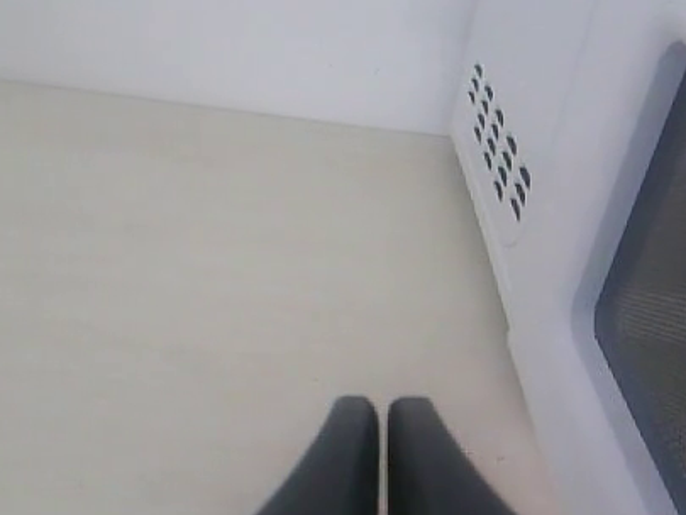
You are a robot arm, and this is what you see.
**Question:** does point (x=305, y=75) sit further than 90 centimetres away from the lens
**Answer:** No.

**Question:** What depth would a depth sensor at the camera report for point (x=353, y=480)? No need to be exact.
**Answer:** 9 centimetres.

**Question:** Need depth of point (x=243, y=0) from the camera. No need to be exact.
**Answer:** 60 centimetres.

**Question:** Which is farther from the spot the photo was taken from, point (x=22, y=219) or point (x=153, y=512)?
**Answer:** Point (x=22, y=219).

